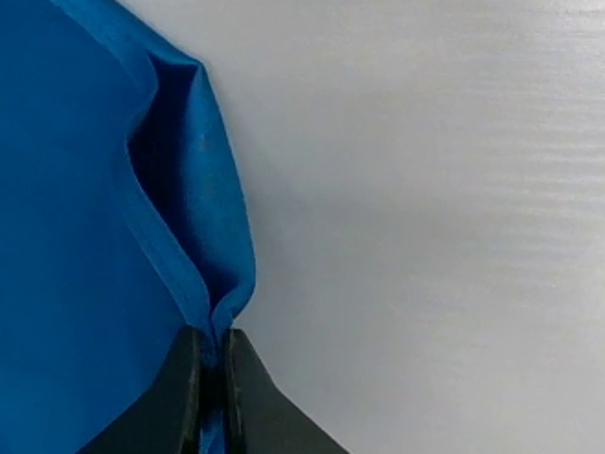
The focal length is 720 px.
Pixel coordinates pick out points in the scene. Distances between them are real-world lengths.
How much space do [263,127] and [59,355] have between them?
9.4 cm

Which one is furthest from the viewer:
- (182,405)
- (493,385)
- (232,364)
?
(493,385)

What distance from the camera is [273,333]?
0.217m

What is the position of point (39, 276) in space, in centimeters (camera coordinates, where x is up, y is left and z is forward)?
(-1.5, 7.9, 21.0)

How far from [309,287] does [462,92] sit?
6.8 centimetres

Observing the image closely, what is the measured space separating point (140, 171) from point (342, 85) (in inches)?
2.29

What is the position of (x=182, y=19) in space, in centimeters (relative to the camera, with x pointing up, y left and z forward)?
(5.6, 3.2, 19.4)

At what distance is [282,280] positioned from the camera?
0.692 ft

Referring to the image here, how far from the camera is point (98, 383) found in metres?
0.212

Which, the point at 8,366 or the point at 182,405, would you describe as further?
the point at 8,366

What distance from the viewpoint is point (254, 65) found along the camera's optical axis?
19.4cm

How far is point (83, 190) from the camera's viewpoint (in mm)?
199

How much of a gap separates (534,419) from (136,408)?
14.2 cm

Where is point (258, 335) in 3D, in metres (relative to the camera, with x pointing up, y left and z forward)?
(-0.033, 0.014, 0.218)

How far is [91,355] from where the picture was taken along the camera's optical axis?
0.211 m

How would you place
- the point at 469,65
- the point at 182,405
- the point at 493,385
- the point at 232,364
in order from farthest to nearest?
the point at 493,385 > the point at 469,65 > the point at 232,364 > the point at 182,405

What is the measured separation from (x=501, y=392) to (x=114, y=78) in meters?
0.138

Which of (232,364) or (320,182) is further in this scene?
(320,182)

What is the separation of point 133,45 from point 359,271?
0.087 metres

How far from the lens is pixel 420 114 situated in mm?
189

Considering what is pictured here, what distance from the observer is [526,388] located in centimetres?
20.5

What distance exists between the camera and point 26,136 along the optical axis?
0.200 m

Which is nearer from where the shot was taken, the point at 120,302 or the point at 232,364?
the point at 232,364
